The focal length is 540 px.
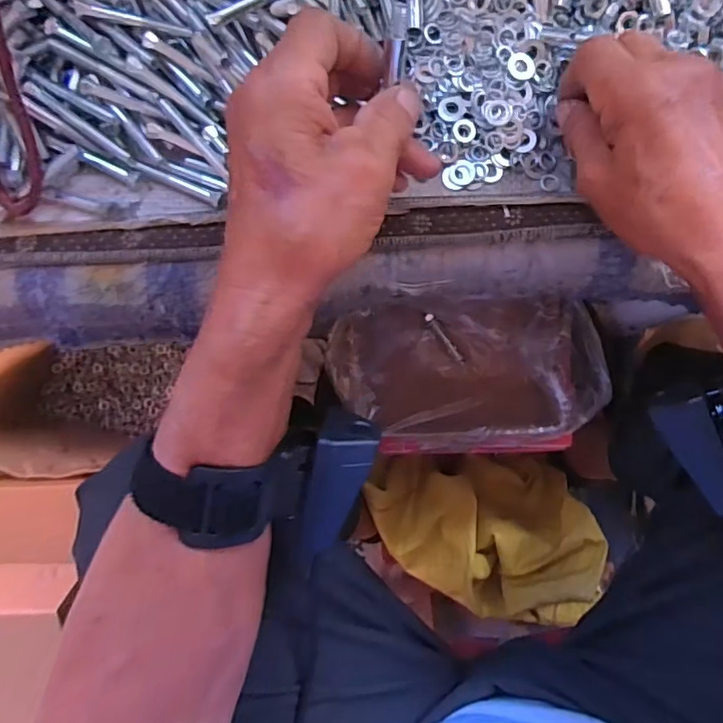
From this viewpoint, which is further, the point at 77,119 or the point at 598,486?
the point at 598,486

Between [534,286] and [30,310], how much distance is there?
0.943 feet

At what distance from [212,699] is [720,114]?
1.164ft

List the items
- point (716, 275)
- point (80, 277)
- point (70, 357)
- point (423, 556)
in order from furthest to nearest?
point (70, 357) → point (423, 556) → point (80, 277) → point (716, 275)

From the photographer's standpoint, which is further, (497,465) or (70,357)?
(70,357)

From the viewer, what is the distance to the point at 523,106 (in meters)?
0.29

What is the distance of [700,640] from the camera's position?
1.112 feet

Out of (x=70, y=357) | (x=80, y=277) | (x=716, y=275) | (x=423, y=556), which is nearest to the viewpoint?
(x=716, y=275)

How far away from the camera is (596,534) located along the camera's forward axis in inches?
22.56

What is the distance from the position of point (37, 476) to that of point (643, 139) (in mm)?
655

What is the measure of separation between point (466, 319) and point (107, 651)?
35.6 cm

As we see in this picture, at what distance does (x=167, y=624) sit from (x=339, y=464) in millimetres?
92

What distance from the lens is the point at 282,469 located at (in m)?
0.27

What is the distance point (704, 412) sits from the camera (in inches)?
9.74

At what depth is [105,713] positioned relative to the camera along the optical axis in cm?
25.4

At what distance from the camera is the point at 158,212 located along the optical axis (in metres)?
0.32

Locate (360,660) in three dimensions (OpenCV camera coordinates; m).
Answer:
(0.005, 0.204, 0.395)

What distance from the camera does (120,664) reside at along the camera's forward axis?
0.25 meters

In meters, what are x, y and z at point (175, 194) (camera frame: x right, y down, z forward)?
(-0.101, -0.097, 0.327)

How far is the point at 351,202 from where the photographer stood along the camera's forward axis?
0.21m

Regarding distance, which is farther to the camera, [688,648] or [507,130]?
[688,648]

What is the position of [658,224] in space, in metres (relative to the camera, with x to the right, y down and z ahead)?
(0.137, -0.063, 0.223)

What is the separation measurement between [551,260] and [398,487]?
421mm
